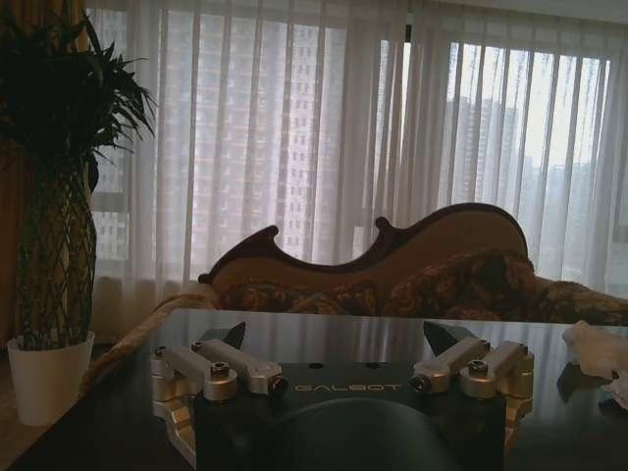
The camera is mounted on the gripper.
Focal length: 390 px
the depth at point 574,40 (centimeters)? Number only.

261.9

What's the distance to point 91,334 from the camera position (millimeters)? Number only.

1797

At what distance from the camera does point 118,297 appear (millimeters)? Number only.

2473

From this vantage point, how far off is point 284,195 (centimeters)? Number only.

249.4

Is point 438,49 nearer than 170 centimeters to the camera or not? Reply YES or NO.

NO

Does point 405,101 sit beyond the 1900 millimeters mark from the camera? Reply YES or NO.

YES

